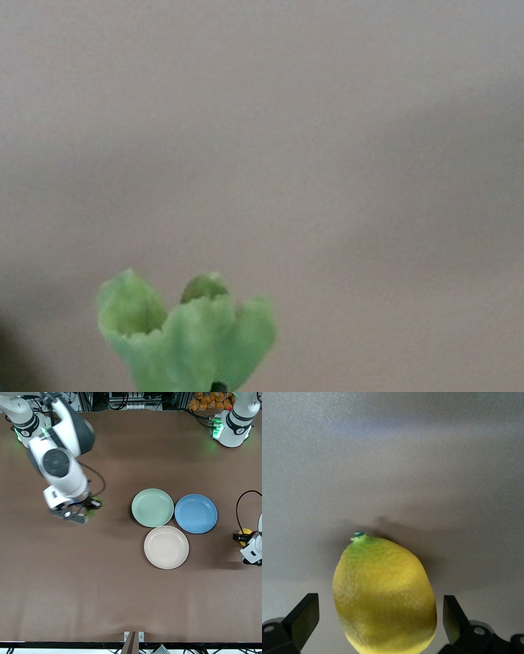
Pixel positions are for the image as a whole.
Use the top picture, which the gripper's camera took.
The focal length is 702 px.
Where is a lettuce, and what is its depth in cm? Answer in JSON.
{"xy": [187, 351], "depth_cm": 14.8}
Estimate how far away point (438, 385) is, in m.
0.383
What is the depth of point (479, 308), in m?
0.373
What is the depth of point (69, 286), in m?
0.370
